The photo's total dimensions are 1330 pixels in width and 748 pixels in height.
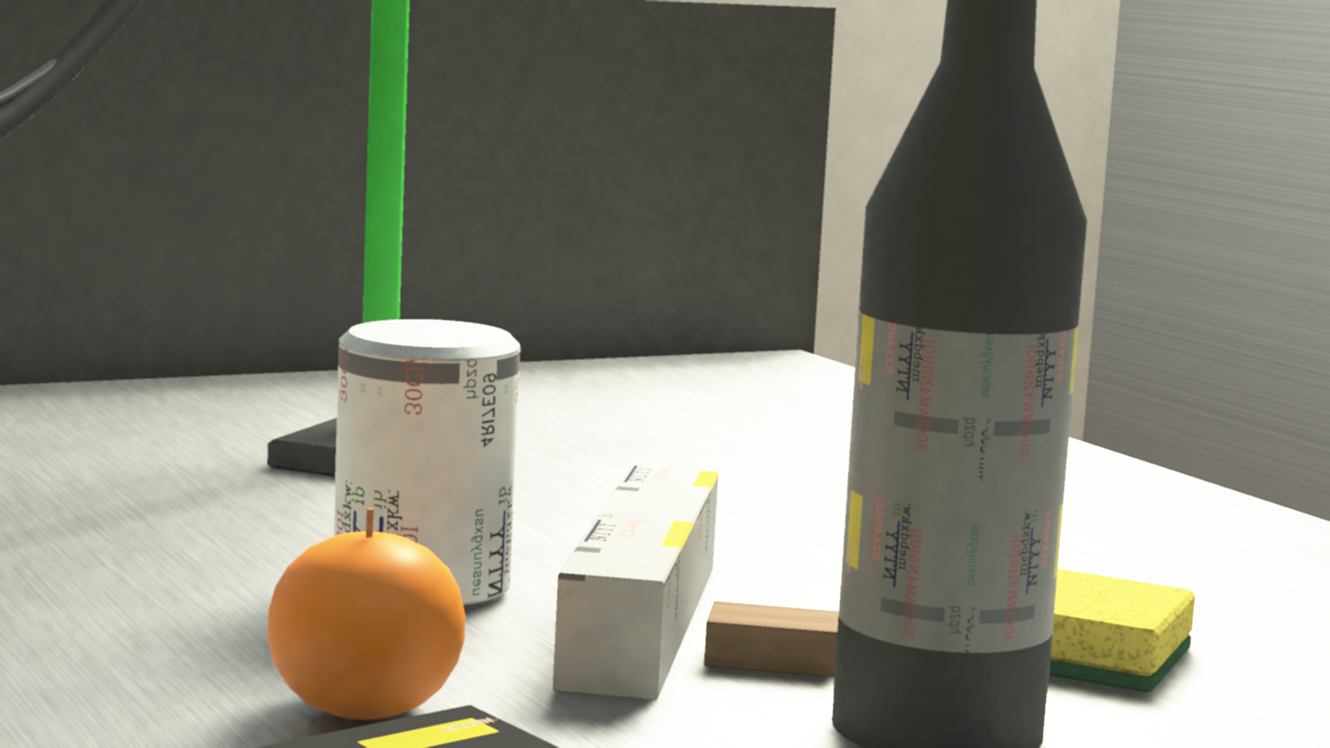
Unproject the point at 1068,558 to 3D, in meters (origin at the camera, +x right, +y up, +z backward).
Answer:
(0.188, -0.086, -1.091)

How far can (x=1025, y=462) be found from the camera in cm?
78.9

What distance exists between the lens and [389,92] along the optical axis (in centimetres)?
118.9

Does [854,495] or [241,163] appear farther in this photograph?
[241,163]

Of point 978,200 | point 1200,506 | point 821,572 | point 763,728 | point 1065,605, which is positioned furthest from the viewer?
point 1200,506

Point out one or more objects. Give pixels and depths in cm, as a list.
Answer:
- block (771, 638): 89.2 cm
- can (431, 443): 93.2 cm

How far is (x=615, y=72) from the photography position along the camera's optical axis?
1.520m

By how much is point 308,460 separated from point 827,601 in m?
0.313

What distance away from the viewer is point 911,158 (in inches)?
31.02

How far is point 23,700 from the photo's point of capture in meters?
0.819

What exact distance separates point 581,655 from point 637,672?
2.1 cm

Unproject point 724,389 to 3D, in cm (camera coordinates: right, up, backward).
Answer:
(3.7, -1.0, -146.7)

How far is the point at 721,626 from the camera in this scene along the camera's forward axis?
894 millimetres

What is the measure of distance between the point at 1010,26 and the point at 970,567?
18.2 cm

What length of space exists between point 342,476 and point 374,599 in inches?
6.73

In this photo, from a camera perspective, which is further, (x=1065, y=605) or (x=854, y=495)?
(x=1065, y=605)

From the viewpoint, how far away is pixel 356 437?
3.089ft

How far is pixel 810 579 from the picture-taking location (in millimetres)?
1031
